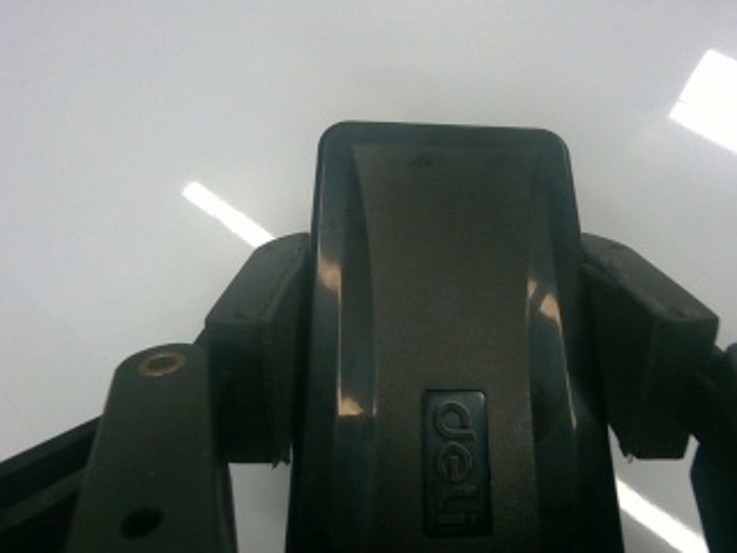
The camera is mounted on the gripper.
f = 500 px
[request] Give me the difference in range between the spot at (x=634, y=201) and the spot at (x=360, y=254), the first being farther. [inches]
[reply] by 2.0 in
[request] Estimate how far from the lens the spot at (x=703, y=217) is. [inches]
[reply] Roughly 5.5 in.
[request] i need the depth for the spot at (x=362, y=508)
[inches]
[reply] The spot at (x=362, y=508) sits about 2.9 in away.
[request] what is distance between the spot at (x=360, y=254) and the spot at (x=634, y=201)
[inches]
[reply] 3.8 in
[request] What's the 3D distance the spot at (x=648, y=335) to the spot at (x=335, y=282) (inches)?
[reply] Estimated: 2.1 in.
